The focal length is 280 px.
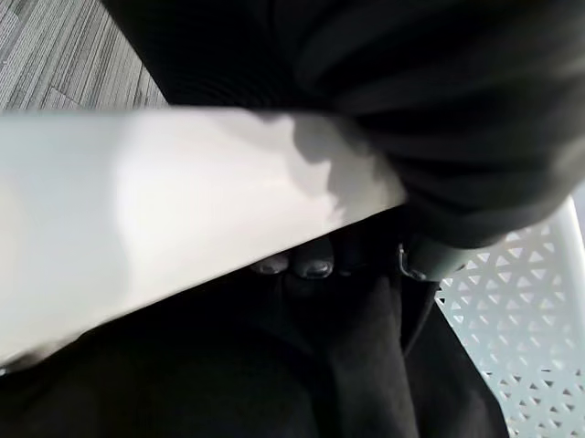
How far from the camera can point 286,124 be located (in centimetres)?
6.3

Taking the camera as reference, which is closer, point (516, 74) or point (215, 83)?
point (516, 74)

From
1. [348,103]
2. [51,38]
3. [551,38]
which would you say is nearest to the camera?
[551,38]

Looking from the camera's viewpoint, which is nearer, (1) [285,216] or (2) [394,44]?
(2) [394,44]

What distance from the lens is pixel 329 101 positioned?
64 mm

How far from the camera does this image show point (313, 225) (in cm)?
7.3

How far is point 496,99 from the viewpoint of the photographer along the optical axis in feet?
0.15

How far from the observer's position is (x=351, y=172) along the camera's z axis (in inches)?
2.89

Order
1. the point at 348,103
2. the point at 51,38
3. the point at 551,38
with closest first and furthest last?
the point at 551,38 → the point at 348,103 → the point at 51,38

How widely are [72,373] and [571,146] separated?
11.5 cm

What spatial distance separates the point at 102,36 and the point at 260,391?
1.13m

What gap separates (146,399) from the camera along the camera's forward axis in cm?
7.1

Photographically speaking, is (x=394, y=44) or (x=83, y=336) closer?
(x=394, y=44)

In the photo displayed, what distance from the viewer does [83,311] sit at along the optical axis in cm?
5.0

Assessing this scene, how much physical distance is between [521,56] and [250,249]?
59 mm

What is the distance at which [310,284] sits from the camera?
0.10 meters

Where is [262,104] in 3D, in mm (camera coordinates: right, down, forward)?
(-9, -33, 72)

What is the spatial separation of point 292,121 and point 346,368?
73mm

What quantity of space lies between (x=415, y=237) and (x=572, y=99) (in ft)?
0.17

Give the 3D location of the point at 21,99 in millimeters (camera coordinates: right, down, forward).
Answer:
(-610, -303, 620)

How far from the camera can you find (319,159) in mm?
68

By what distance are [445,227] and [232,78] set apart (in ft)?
0.21

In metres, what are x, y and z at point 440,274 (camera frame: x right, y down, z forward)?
(0.047, 0.013, 0.095)
